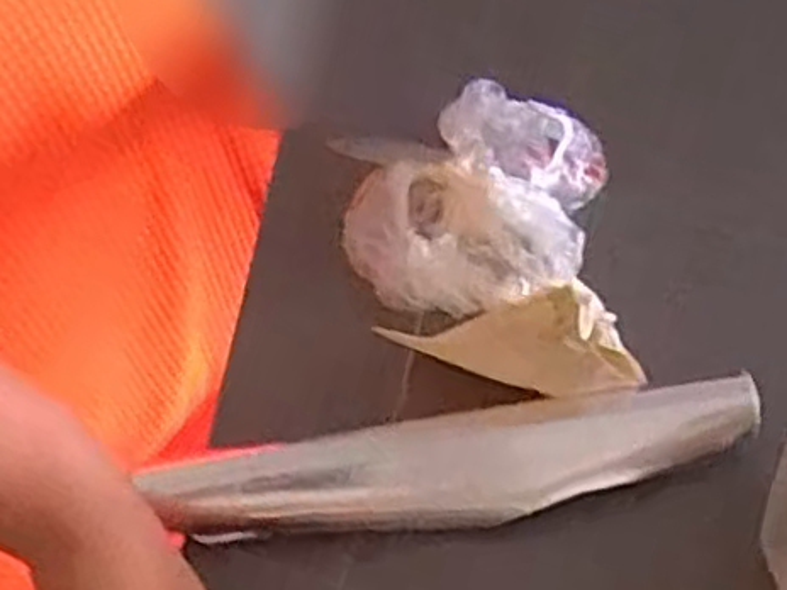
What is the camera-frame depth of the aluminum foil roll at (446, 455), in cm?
53.6
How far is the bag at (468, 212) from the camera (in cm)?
60.4
